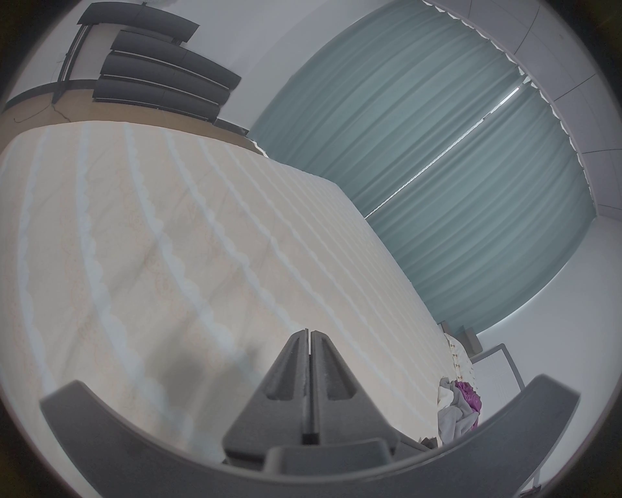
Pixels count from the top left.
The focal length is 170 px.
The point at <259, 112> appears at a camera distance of 1.806 meters.
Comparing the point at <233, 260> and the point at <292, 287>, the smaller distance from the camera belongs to the point at <233, 260>.
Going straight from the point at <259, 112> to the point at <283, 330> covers 2.589 meters.
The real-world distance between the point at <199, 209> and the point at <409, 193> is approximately 1.536 meters.
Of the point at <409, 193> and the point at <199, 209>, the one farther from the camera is the point at <409, 193>.
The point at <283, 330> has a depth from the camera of 0.194 meters.
